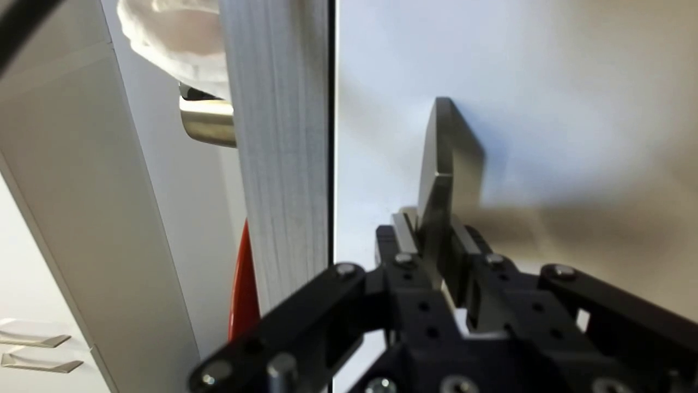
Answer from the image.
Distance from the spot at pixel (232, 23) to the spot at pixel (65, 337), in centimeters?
88.1 cm.
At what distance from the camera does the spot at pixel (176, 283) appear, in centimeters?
112.8 cm.
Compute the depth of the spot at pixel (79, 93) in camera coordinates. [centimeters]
70.5 cm.
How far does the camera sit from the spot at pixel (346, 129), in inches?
6.2 in.
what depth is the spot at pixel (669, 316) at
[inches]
4.1 in.
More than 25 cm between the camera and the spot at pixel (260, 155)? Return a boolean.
False
